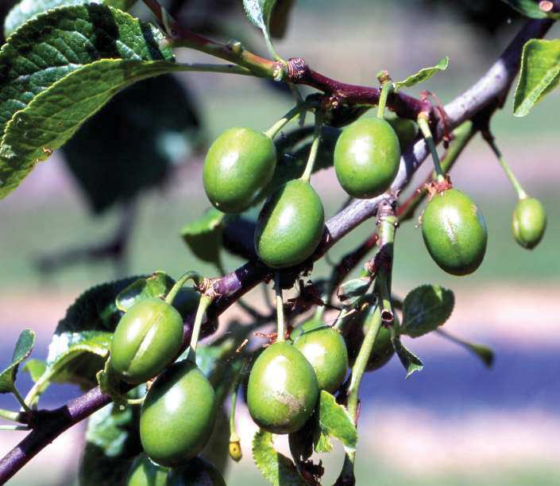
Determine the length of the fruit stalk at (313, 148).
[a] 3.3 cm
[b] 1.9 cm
b
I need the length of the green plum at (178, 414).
2.6 cm
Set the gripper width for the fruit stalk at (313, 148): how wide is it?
0.2 cm
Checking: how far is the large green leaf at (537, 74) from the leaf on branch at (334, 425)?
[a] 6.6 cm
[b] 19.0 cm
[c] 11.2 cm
c
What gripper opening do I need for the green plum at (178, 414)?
1.8 cm
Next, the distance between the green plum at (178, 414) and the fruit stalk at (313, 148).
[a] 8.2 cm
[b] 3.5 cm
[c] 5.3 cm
a
